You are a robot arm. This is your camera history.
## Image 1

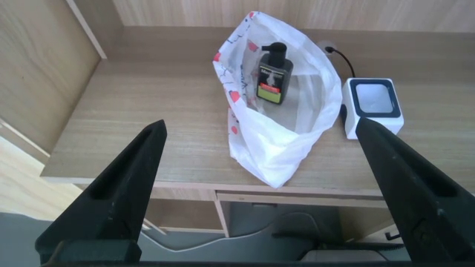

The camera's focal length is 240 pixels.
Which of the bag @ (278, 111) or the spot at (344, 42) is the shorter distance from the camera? bag @ (278, 111)
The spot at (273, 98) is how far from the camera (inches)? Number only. 20.3
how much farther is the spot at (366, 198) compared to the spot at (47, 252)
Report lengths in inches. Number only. 17.3
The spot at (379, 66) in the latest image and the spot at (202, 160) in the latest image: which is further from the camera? spot at (379, 66) in the latest image
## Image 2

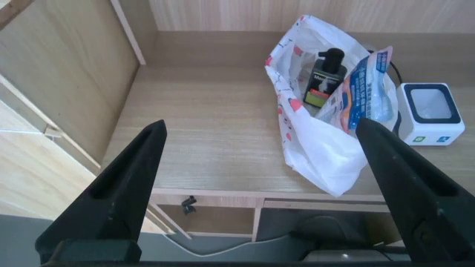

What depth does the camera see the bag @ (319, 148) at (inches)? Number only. 14.8
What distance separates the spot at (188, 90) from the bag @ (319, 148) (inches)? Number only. 12.6
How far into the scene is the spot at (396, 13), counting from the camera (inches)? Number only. 23.9
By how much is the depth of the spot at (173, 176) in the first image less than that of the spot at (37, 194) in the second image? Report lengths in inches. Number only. 8.9
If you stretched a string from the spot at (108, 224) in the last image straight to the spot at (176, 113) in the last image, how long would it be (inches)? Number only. 18.2
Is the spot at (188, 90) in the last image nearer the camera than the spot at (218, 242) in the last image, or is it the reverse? spot at (188, 90) in the last image
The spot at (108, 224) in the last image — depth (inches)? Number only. 3.0
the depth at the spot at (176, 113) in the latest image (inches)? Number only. 20.6
